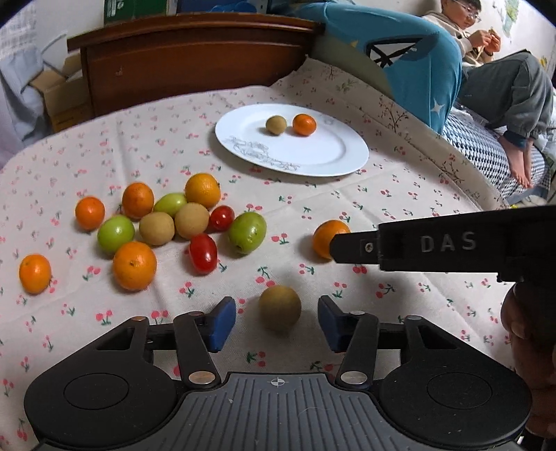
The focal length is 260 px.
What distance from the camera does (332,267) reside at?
0.660ft

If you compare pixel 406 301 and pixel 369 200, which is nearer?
pixel 406 301

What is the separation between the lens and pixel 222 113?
36.5 cm

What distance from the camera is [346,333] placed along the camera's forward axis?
0.330ft

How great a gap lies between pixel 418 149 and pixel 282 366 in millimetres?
343

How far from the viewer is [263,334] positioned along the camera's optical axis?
0.16 metres

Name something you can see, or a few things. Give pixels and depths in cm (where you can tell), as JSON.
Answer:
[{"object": "small orange", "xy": [304, 124], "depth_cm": 32.4}, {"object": "wooden headboard", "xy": [191, 59], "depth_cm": 37.3}, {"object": "blue cushion", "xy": [416, 69], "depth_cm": 26.7}, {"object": "white plate", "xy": [312, 160], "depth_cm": 29.9}, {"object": "round brown fruit", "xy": [279, 307], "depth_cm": 15.0}, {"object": "seated person", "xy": [493, 80]}]

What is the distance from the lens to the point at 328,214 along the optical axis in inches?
9.47

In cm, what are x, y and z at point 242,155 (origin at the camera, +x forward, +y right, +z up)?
(26.4, -3.9, 8.9)

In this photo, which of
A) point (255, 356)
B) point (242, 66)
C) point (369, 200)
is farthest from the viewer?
point (242, 66)

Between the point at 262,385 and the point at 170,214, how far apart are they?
174 millimetres

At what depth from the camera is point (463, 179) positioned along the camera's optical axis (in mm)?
297

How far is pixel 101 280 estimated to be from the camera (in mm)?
163

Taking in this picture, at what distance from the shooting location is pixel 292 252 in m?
0.21

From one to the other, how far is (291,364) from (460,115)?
806mm

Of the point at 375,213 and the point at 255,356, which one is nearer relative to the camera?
the point at 255,356

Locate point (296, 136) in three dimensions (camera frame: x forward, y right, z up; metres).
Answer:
(0.337, 0.024, 0.142)

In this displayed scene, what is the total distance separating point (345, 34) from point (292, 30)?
10.5 centimetres
